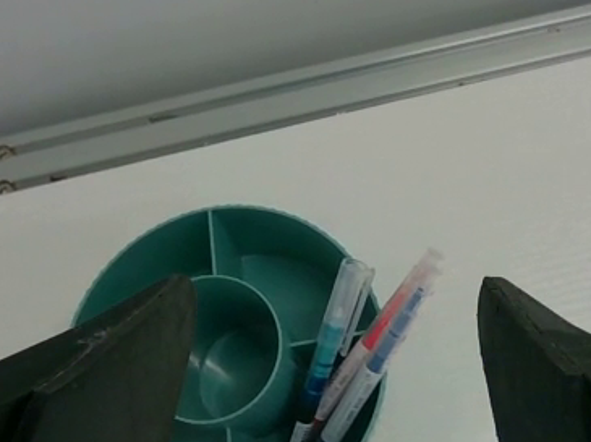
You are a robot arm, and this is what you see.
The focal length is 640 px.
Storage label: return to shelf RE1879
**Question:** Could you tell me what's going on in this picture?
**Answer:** A round green divided container holding a few pens sits on a pale surface near a metal rail, with two dark gripper fingers on either side.

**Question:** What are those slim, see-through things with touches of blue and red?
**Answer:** Pens or markers

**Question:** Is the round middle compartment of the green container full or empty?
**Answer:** Empty

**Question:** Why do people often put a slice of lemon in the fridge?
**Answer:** It can help freshen the air and reduce unpleasant smells.

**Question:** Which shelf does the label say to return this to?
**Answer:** It should go back to shelf RE1879.

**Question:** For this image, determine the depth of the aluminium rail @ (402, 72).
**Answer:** 18.2 inches

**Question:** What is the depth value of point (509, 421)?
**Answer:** 4.6 inches

